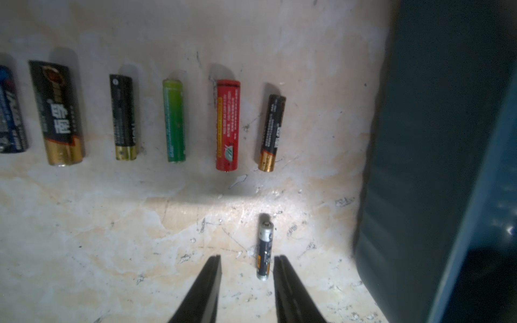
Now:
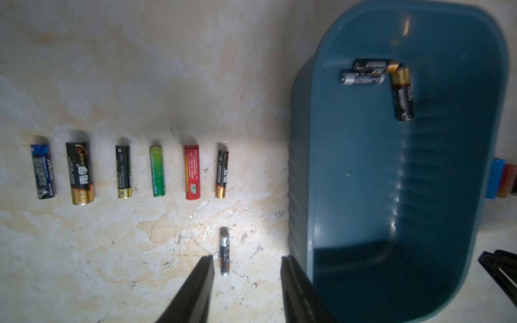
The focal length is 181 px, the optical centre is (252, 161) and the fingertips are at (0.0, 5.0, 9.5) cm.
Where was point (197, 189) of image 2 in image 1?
[234, 155]
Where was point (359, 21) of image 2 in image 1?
out of view
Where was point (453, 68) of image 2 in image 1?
out of view
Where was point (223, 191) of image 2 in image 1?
[272, 161]
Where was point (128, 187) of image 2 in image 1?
[131, 145]
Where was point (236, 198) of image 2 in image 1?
[287, 174]
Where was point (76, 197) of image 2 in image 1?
[52, 153]
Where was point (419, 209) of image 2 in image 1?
out of view
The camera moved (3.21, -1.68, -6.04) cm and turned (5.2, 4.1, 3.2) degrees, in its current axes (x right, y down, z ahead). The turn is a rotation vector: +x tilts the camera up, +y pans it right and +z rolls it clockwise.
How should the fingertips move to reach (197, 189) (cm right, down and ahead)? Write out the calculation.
Same point in image 1: (234, 155)
Lens distortion: small
Corrected for the turn = (234, 155) rotated by (-5.2, -4.1, -3.2) degrees = (221, 173)
Parallax in x = 221 - 197 = 24 px
Pixels from centre = 221 - 252 = -31 px
Depth = (focal length · move right - pixels from centre · move ahead) / parallax = (181 · 3.21 - (-31) · (-6.04)) / 24 = (581.01 - 187.24) / 24 = 393.77 / 24 = 16.4 cm
Right of the camera ≈ -4.9 cm
Down from the camera ≈ 2.4 cm
Offset = (right, down, depth) - fingertips = (-4.9, 2.4, 16.4) - (0.0, 5.0, 9.5) = (-4.9, -2.6, 6.9) cm
Would closing now pinch that exact spot? no
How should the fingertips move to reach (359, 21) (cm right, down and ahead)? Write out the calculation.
Same point in image 1: out of view, so can't triangulate
Depth ≈ 12.6 cm
Right of the camera ≈ 7.5 cm
Down from the camera ≈ -9.2 cm
Offset = (right, down, depth) - fingertips = (7.5, -9.2, 12.6) - (0.0, 5.0, 9.5) = (7.5, -14.2, 3.1) cm
Would closing now pinch that exact spot? no
